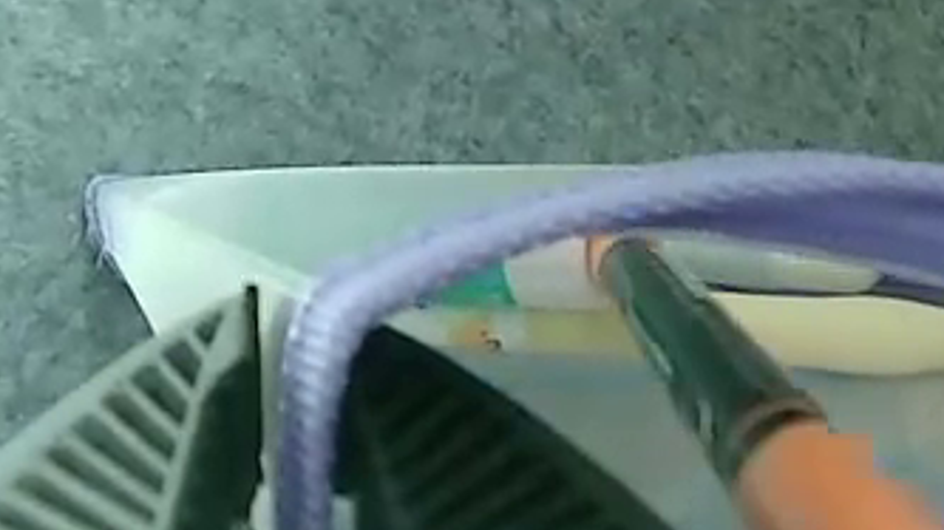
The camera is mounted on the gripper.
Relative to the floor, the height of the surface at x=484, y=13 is 0.0 inches.
